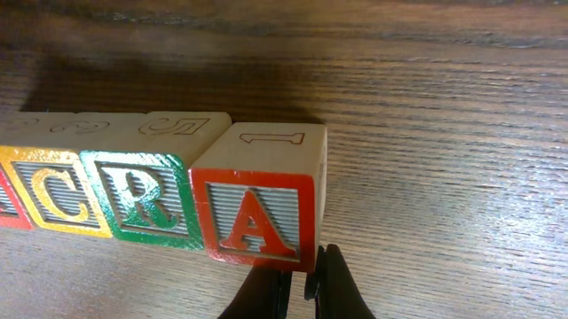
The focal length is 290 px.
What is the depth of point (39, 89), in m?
0.106
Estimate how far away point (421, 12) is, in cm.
6.9
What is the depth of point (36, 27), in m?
0.094
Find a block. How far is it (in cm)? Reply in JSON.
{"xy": [257, 174], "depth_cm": 6.2}
